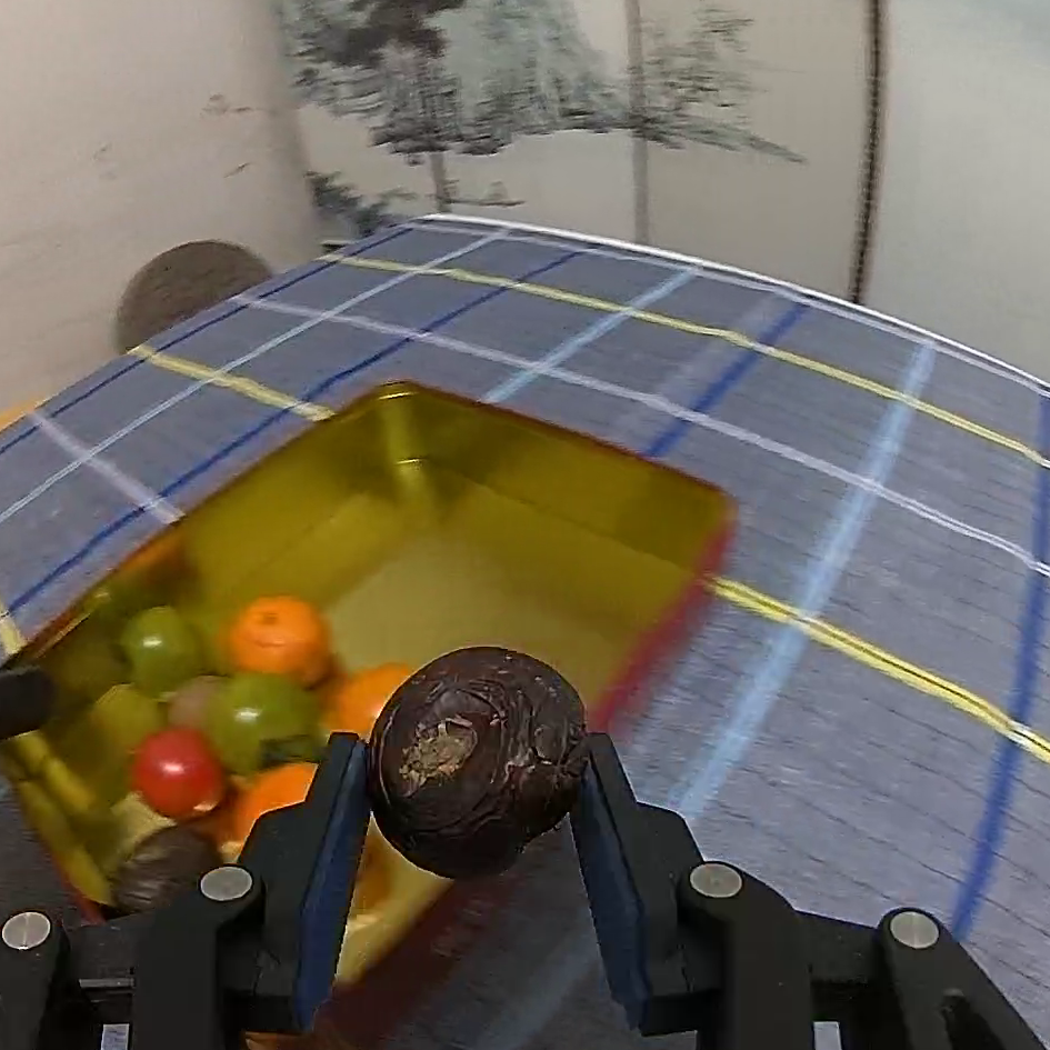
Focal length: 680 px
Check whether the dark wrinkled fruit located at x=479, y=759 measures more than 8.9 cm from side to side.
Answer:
No
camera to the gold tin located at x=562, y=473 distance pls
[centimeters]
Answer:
About 28.0 cm.
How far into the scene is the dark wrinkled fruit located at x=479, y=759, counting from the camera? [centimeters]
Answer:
It's 10.1 cm away.
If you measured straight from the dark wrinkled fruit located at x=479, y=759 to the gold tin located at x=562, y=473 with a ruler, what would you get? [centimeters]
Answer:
It's about 19.6 cm.
